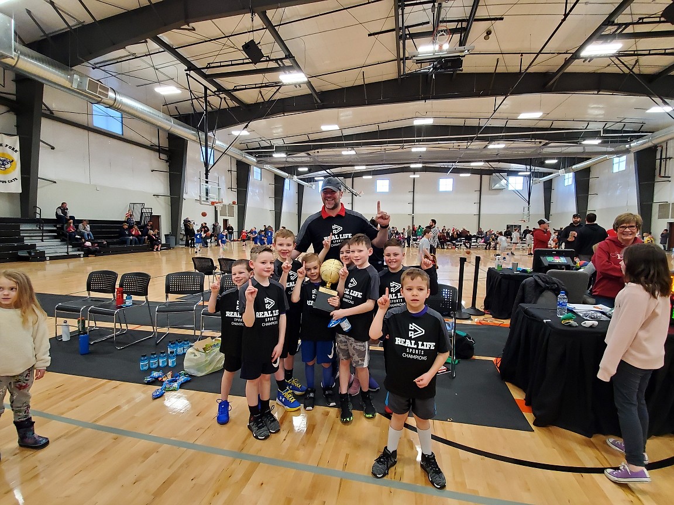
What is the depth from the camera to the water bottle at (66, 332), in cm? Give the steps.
Opposite edges: (65, 320), (66, 341)
Physical span across the view ≈ 29.7 cm
Span in pixels = √((66 - 65)² + (341 - 320)²) = 21 px
Focal length ≈ 310 px
Depth = focal length · physical span / span in pixels = 310 · 29.7 / 21 = 438.4 cm
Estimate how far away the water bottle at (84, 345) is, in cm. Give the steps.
Opposite edges: (84, 333), (84, 354)
Physical span across the view ≈ 27.2 cm
Span in pixels = 354 - 333 = 21 px
Depth = focal length · physical span / span in pixels = 310 · 27.2 / 21 = 401.5 cm
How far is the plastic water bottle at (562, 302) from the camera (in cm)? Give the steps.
Opposite edges: (562, 290), (561, 317)
Physical span across the view ≈ 26.7 cm
Span in pixels = √((562 - 561)² + (317 - 290)²) = 27 px
Depth = focal length · physical span / span in pixels = 310 · 26.7 / 27 = 306.6 cm
